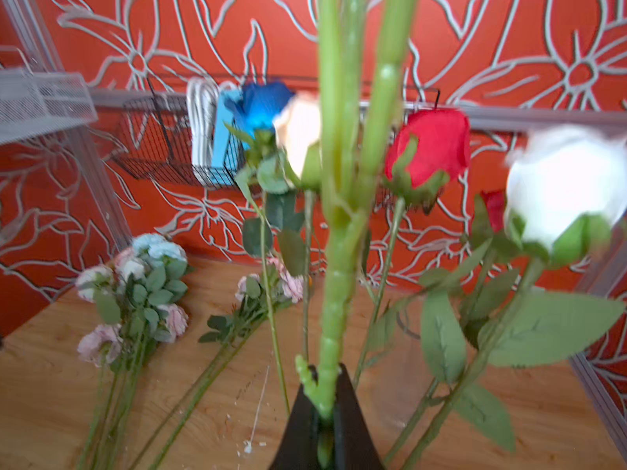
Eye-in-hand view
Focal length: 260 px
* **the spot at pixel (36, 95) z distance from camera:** 0.49 meters
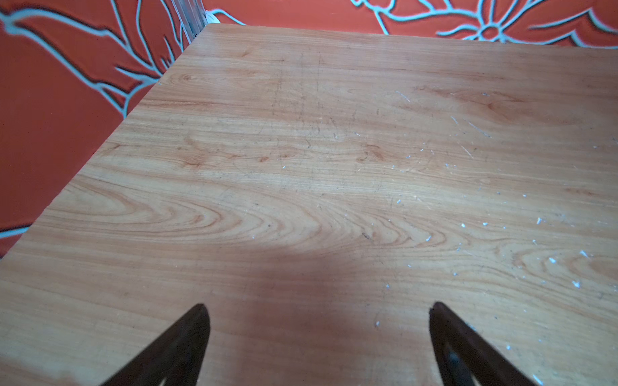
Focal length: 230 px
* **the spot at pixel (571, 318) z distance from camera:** 0.15 meters
